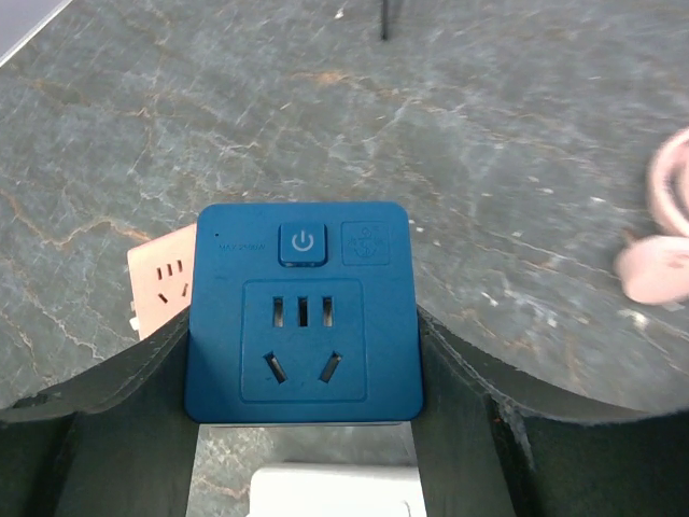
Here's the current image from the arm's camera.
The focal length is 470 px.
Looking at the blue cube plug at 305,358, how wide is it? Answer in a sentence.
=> It's about 5.7 centimetres across.
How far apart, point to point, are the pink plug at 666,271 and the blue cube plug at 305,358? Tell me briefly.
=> Estimated: 20.0 centimetres.
